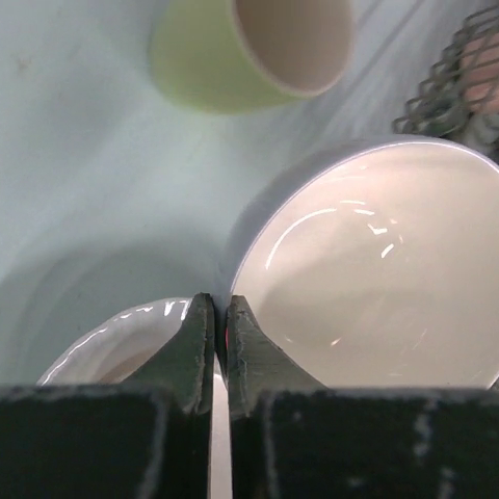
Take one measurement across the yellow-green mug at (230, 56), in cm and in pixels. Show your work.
True size ≈ 11.4 cm
Edge pixels: (150, 56), (349, 56)
Apparent size = 349 − 150 = 199 px
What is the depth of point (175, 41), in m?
0.233
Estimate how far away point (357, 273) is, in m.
0.172
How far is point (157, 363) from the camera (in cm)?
8.8
